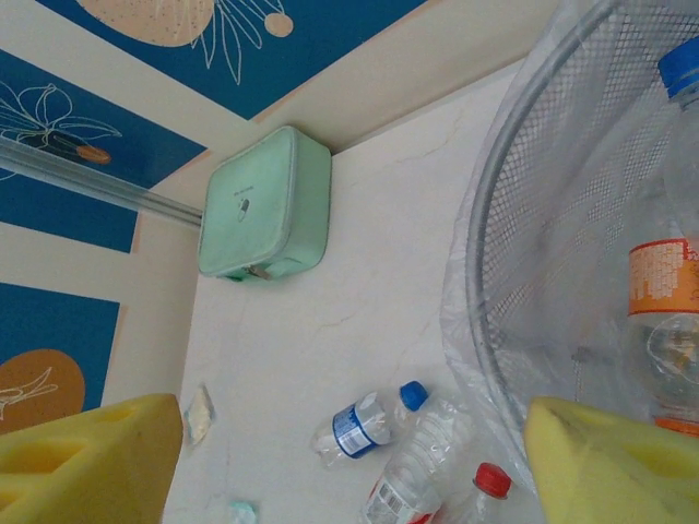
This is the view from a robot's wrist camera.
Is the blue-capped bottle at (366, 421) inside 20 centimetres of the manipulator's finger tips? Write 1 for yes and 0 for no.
0
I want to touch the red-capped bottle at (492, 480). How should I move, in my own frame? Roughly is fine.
right 13 centimetres, down 28 centimetres, forward 19 centimetres
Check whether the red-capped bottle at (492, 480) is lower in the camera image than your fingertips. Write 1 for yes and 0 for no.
1
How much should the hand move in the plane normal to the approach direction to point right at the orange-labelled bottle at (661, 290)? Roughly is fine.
right 17 centimetres, down 4 centimetres
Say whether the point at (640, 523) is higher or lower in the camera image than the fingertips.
lower
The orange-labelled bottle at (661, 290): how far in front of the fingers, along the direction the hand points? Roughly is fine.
13 centimetres
